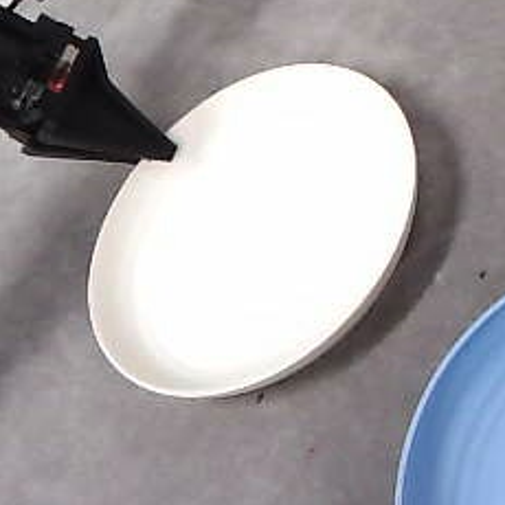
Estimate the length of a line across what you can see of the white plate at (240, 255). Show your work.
Actual size ≈ 19.6 cm
Edges: (119, 369), (390, 97)
Size in the image = √((390 - 119)² + (369 - 97)²) = 384 px
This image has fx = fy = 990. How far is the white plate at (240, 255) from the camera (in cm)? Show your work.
Distance from the camera = focal length · actual size / size in the image = 990 · 19.6 / 384 = 50.5 cm
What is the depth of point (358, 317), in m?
0.445
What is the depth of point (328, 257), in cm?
48.5
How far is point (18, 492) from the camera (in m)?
0.525
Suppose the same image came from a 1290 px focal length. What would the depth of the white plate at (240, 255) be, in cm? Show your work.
Distance from the camera = focal length · actual size / size in the image = 1290 · 19.6 / 384 = 65.8 cm
